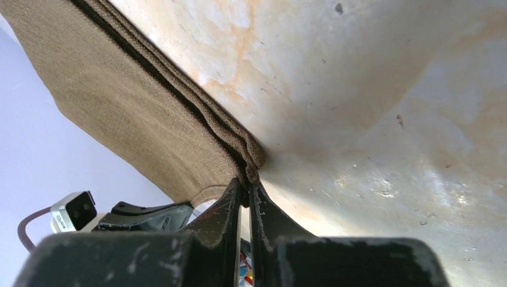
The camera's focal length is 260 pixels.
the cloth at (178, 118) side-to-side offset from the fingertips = 4 cm to the left.
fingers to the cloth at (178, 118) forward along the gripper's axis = 4 cm.
